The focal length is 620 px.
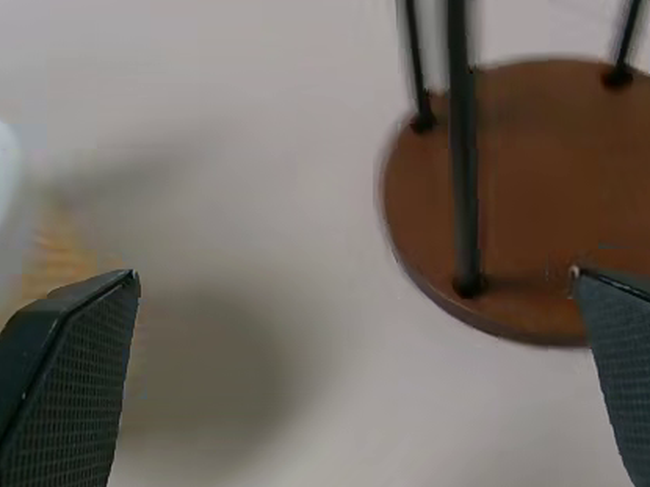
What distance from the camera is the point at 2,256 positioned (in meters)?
0.131

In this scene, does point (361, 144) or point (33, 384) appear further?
point (361, 144)

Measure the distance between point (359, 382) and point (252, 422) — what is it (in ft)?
0.106

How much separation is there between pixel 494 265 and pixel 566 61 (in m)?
0.090

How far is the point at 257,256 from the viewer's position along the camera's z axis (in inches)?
8.20

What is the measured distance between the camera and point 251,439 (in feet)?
0.570

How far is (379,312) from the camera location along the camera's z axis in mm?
190

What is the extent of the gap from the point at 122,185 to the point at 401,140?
10.6cm

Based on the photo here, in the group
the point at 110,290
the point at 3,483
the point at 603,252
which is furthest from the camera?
the point at 603,252

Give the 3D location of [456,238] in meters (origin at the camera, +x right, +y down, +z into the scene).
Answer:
(0.035, -0.001, 0.168)

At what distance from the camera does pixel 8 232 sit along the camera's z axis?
0.132 meters

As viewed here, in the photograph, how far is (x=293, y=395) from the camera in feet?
0.591

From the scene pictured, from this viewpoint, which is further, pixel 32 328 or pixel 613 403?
pixel 613 403

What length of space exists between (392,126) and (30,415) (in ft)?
0.608

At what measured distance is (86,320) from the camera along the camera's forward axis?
3.06 inches

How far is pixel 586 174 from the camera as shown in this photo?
0.652 feet

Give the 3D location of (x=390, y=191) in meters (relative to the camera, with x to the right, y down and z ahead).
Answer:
(0.022, -0.017, 0.207)

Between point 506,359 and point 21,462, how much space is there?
139 millimetres

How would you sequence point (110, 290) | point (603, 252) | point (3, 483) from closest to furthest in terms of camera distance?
point (3, 483), point (110, 290), point (603, 252)

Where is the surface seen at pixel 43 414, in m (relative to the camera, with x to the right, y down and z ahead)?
(-0.030, 0.018, 0.064)

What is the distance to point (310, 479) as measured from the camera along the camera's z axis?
0.535 ft
